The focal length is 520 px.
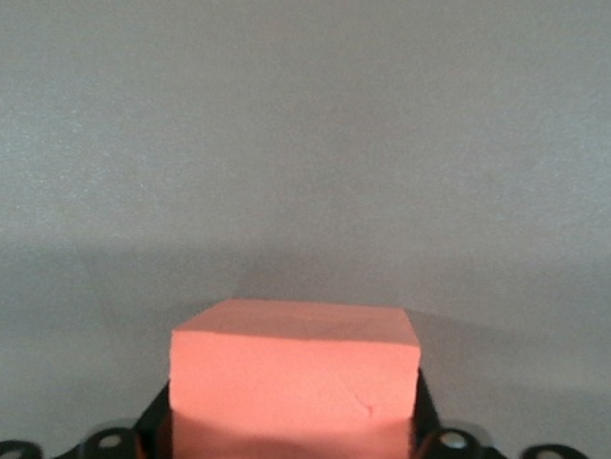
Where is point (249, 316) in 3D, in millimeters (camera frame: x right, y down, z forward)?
(-16, 25, 153)

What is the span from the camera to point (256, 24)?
181 millimetres

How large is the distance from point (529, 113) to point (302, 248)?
3.53 inches

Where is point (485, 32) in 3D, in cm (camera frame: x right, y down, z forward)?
(6.2, -6.7, 17.0)

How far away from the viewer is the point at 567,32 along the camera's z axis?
16.6 cm

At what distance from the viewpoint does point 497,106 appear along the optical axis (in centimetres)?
17.0

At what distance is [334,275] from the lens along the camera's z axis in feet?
0.583

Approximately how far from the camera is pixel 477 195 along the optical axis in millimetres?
171

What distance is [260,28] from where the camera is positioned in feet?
0.593

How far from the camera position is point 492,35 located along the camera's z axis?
170 mm

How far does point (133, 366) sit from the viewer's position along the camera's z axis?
0.188 m

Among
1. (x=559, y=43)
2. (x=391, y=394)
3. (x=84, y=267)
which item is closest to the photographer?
(x=391, y=394)

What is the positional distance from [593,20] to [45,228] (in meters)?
0.206

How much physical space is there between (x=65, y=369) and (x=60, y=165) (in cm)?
7.4

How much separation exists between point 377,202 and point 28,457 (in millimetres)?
119

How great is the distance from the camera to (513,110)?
169 mm

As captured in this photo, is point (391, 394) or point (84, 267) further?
point (84, 267)

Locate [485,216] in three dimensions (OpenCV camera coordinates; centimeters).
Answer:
(6.1, -0.4, 17.1)

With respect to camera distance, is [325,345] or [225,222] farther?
[225,222]

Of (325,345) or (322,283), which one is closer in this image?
(325,345)

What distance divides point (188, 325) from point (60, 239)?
0.084 metres

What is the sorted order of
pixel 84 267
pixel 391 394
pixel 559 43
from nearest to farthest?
pixel 391 394 < pixel 559 43 < pixel 84 267

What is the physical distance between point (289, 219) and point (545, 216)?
0.284 ft
